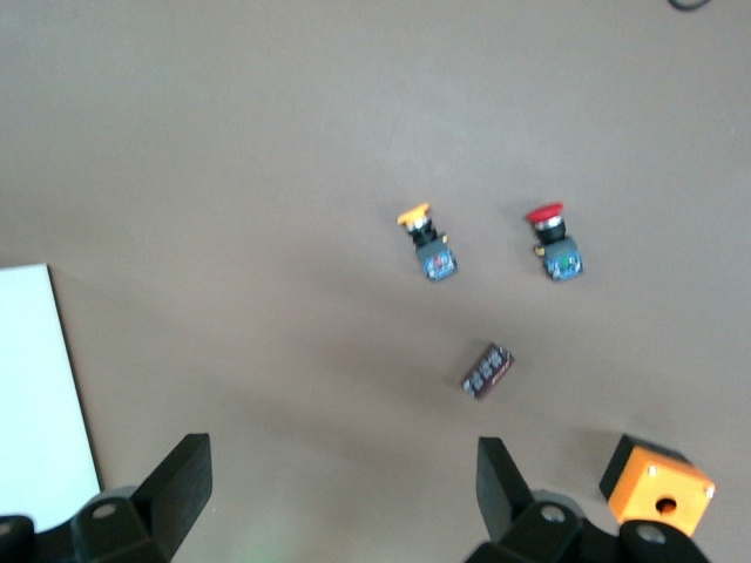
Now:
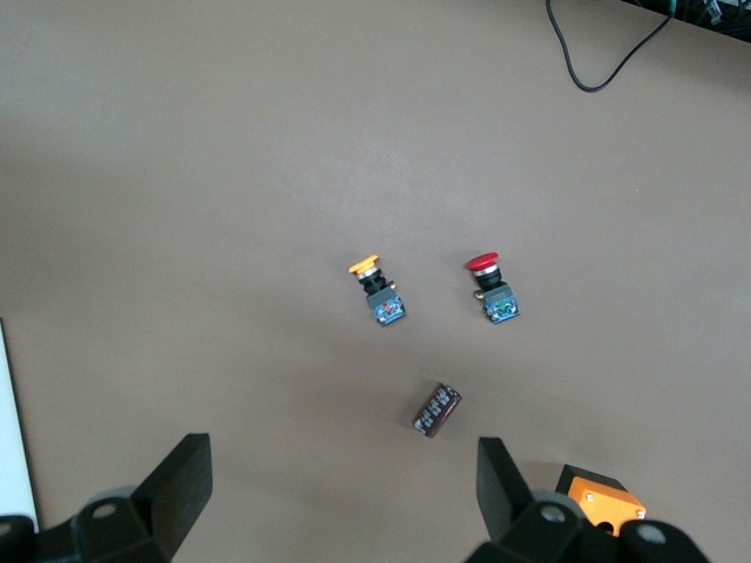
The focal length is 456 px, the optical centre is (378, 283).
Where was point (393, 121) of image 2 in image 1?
[450, 53]
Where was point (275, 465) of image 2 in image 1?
[317, 421]
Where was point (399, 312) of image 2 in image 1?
[450, 267]
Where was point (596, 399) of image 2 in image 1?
[664, 366]
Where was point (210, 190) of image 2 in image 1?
[250, 133]
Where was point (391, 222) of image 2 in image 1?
[444, 168]
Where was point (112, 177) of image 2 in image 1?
[147, 120]
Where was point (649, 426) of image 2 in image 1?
[723, 397]
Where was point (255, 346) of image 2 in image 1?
[297, 300]
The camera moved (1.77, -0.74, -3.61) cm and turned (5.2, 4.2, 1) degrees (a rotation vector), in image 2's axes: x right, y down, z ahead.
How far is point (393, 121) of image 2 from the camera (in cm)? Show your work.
Same point in image 1: (450, 53)
Lens distortion: small
Without the rotation = (450, 53) rotated by (-5.2, -4.2, -1) degrees = (410, 104)
Disparity in x = 410 − 393 = 17 px
Pixels from centre = 410 − 378 = 32 px
Depth = (focal length × move right − pixels from centre × move ahead) ÷ disparity = (456 × 1.77 − 32 × (-3.61)) ÷ 17 = (807.12 − (-115.52)) ÷ 17 = 922.64 ÷ 17 = 54.3 cm
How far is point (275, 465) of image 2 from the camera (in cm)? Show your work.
Same point in image 1: (317, 421)
Lens distortion: small
Without the rotation = (317, 421) rotated by (-5.2, -4.2, -1) degrees = (283, 471)
Disparity in x = 283 − 275 = 8 px, too small to triangulate
Estimated depth ≈ 57.4 cm
